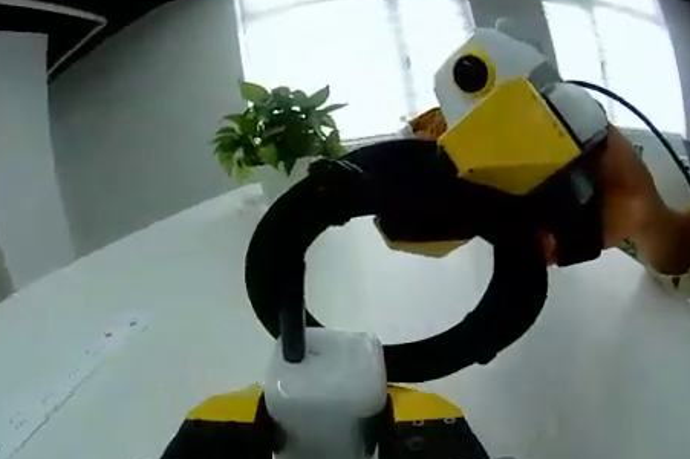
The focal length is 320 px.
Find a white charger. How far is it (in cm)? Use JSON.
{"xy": [326, 393], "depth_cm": 8.8}
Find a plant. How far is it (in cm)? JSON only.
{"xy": [276, 135], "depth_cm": 77.0}
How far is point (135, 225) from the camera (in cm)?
276.0
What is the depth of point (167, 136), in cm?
243.4
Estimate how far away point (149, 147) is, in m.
2.499
